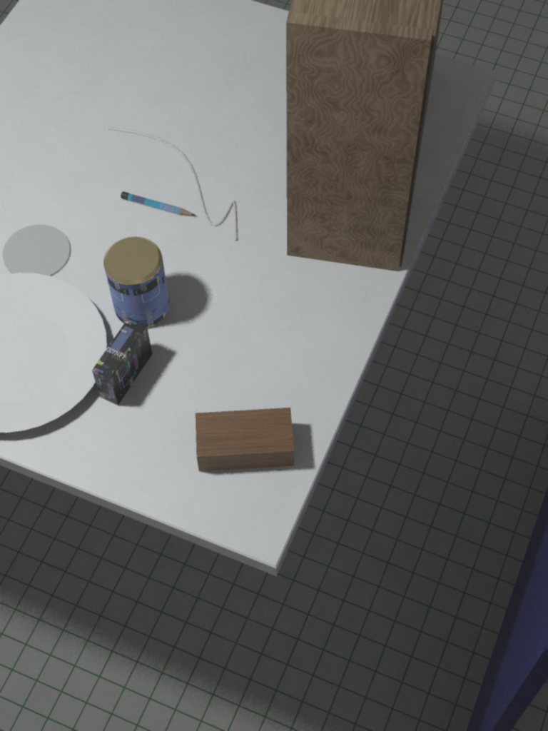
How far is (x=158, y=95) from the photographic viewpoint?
172.8 cm

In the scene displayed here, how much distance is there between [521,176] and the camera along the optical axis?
8.975 feet

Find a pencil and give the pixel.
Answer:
(155,203)

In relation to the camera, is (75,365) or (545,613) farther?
(75,365)

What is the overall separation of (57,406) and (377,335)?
0.42 meters

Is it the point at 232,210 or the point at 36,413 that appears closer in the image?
the point at 36,413

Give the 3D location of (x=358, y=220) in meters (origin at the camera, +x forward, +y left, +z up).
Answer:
(1.481, -0.109, 0.186)

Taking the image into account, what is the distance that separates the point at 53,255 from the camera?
1575mm

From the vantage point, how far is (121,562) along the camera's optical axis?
7.405 ft

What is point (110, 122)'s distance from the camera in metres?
1.70

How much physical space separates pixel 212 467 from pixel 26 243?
43.4cm

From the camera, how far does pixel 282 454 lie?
138.5cm

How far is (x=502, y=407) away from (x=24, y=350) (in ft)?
4.04

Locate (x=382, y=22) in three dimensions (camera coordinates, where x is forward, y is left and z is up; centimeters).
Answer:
(121.4, -11.5, 36.2)

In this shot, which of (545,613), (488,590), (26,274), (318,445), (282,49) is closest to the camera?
(545,613)

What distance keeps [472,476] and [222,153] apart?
0.98 m

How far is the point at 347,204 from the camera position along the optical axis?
145.6 cm

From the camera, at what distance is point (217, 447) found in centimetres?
138.3
